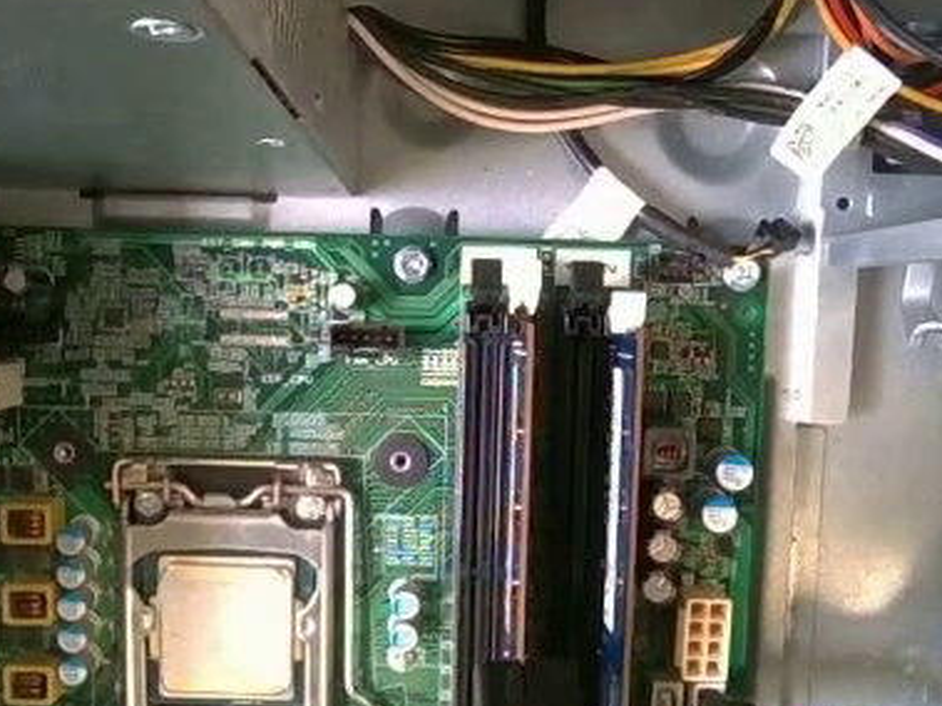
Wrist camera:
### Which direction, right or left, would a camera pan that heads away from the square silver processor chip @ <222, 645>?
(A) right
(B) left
A

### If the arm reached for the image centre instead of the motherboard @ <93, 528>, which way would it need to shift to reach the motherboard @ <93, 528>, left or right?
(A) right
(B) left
B

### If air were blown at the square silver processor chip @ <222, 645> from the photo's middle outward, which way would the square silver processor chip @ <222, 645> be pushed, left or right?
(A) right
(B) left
B

